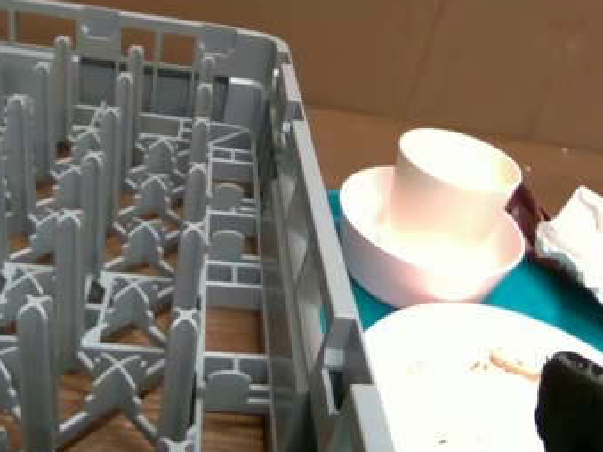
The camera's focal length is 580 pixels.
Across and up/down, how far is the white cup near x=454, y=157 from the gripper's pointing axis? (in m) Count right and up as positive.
0.122, -0.084
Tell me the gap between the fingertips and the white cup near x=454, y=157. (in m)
0.306
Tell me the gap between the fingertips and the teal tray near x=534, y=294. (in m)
0.357
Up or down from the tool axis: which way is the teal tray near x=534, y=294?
down
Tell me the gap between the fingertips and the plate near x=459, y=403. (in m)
0.240
